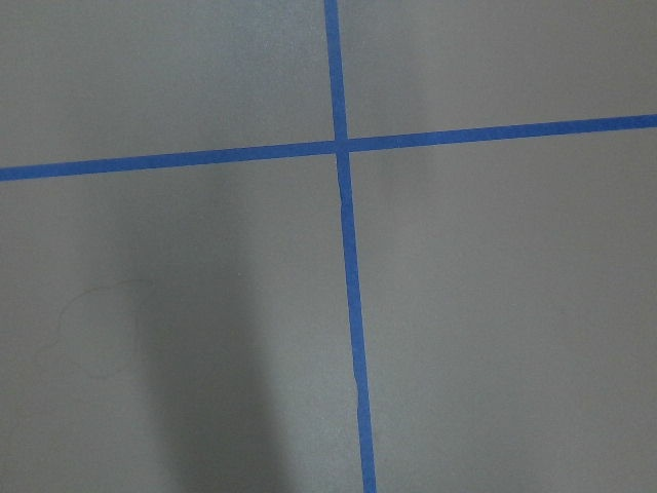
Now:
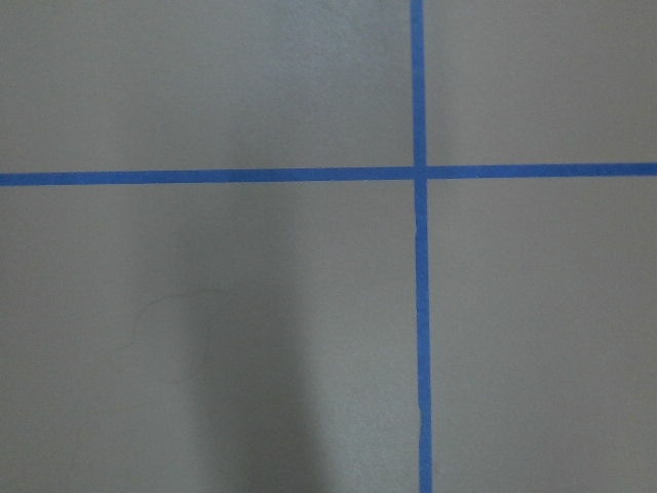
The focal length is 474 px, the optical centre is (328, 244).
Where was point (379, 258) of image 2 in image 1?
[306, 234]
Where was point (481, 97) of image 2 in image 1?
[398, 65]
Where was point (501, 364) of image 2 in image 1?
[434, 331]
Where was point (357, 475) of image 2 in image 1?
[299, 451]
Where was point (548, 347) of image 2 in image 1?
[479, 311]
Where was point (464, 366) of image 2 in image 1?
[398, 336]
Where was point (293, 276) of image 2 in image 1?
[221, 259]
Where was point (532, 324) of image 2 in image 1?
[461, 289]
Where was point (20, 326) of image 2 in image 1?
out of view
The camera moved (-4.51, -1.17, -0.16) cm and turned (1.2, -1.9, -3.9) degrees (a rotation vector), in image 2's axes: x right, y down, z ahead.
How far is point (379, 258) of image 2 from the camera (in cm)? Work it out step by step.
Same point in image 1: (306, 234)
Lens distortion: small
Corrected for the turn = (306, 234) rotated by (-1.2, 1.9, 3.9) degrees = (322, 243)
Shift in x = 322 - 379 = -57 px
Pixels from centre = 322 - 328 = -6 px
Depth = (focal length * move right - pixels from centre * move ahead) / shift = (474 * (-4.51) - (-6) * (-0.16)) / (-57) = (-2137.74 - 0.96) / (-57) = -2138.7 / (-57) = 37.5 cm
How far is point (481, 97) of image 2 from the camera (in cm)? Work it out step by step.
Same point in image 1: (398, 65)
Lens distortion: small
Corrected for the turn = (398, 65) rotated by (-1.2, 1.9, 3.9) degrees = (425, 81)
Shift in x = 425 - 481 = -56 px
Pixels from centre = 425 - 328 = 97 px
Depth = (focal length * move right - pixels from centre * move ahead) / shift = (474 * (-4.51) - 97 * (-0.16)) / (-56) = (-2137.74 - (-15.52)) / (-56) = -2122.22 / (-56) = 37.9 cm
